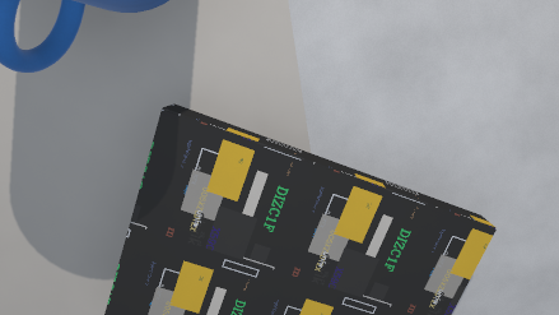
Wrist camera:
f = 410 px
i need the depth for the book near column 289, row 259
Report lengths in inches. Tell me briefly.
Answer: It's 9.5 in away.
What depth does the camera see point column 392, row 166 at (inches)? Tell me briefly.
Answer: 9.8 in, roughly.
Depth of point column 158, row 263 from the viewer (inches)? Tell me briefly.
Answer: 9.6 in or so.
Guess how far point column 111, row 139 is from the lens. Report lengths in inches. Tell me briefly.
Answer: Point column 111, row 139 sits about 9.9 in away.
